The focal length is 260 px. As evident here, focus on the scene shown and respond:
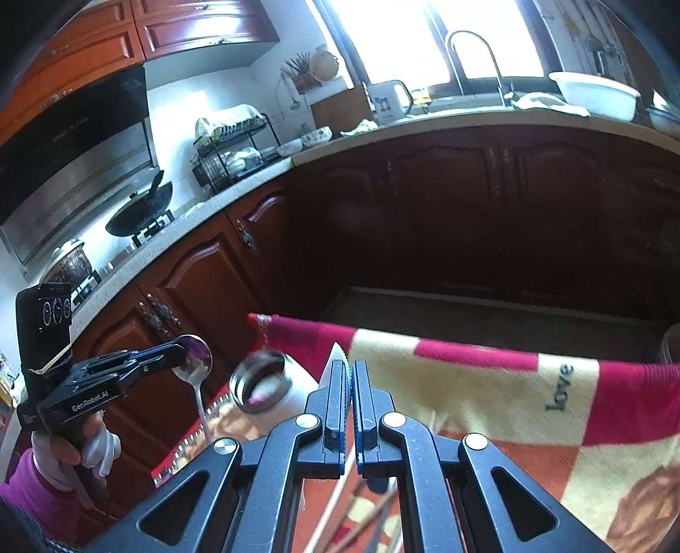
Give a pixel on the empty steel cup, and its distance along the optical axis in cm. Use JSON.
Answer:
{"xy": [263, 385], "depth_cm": 31.9}

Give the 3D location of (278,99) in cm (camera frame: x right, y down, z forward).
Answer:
(-42.7, -136.0, 133.4)

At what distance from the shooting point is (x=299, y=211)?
1.109m

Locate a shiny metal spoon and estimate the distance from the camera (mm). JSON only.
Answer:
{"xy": [193, 366], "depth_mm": 195}

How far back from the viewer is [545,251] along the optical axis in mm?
696

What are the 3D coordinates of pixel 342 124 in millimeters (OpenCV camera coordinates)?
(2, -1012, 1248)

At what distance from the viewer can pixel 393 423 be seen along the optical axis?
0.077 meters

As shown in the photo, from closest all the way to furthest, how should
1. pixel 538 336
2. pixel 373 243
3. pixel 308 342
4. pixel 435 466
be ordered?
pixel 435 466 → pixel 308 342 → pixel 538 336 → pixel 373 243

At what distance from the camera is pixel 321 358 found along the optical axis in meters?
0.407

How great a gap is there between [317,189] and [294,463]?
1130 millimetres

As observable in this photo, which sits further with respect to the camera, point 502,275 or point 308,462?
point 502,275

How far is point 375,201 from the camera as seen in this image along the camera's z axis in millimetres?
962

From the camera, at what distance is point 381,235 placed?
106.4 centimetres

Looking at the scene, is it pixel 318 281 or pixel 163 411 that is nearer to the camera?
pixel 163 411

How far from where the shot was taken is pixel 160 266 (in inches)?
26.10

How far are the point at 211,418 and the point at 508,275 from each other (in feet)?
3.411

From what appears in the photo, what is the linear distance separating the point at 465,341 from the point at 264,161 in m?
1.349

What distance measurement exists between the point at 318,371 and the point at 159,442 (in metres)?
0.774

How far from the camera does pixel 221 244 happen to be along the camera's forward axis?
32.84 inches
